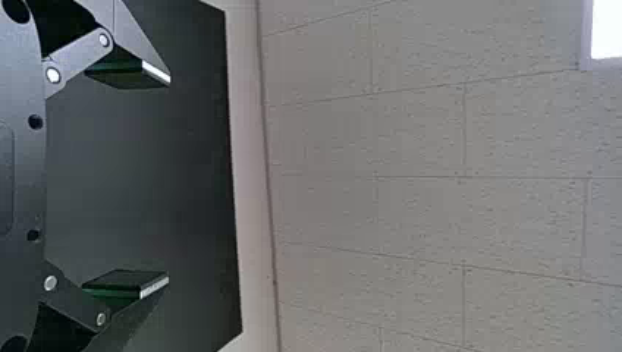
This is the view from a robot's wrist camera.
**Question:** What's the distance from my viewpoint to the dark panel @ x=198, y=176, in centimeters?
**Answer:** 103.1

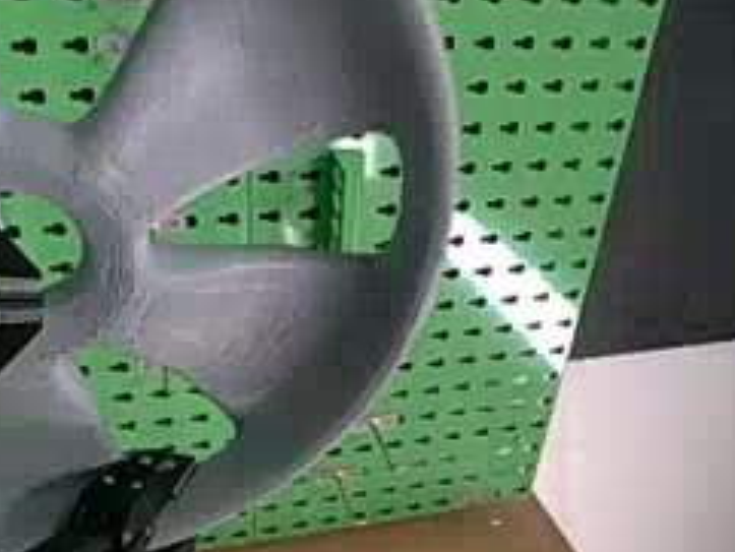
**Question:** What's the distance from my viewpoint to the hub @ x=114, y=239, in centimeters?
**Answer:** 19.4

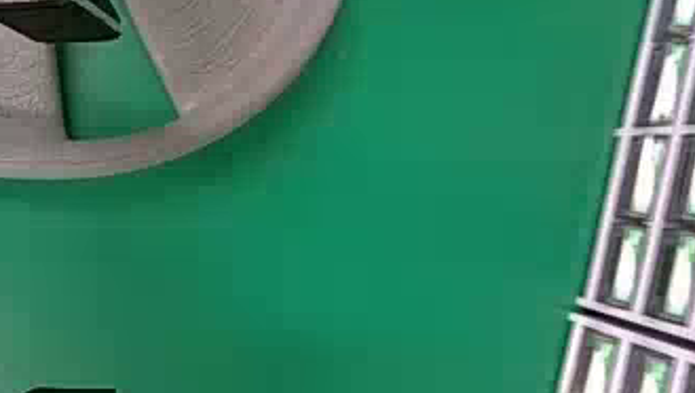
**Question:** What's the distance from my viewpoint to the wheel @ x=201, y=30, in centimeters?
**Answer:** 27.3

